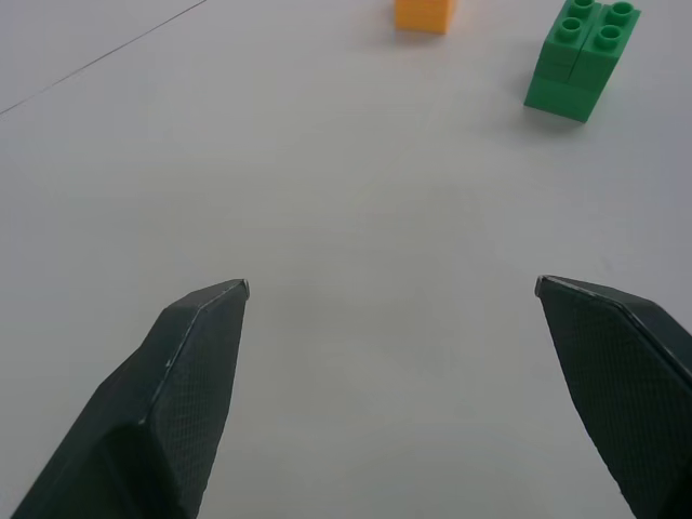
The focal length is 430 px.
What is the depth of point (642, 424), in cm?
6.5
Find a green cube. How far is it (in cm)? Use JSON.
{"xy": [583, 58], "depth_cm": 17.9}
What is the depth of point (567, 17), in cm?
18.3
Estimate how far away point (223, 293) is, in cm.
8.4
